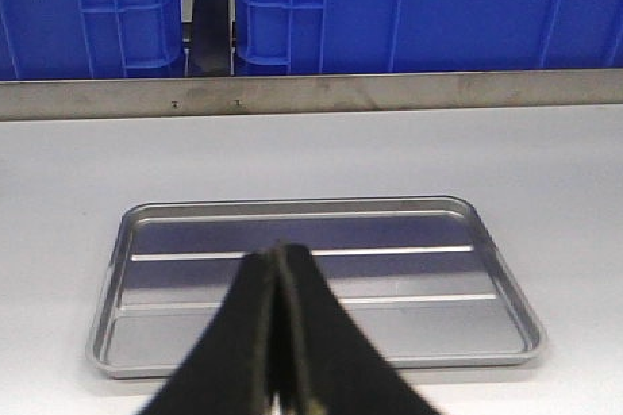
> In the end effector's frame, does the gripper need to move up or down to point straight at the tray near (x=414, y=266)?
down
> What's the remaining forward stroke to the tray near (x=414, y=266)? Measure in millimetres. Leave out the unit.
254
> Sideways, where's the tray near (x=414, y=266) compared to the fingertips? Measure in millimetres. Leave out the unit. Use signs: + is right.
+87
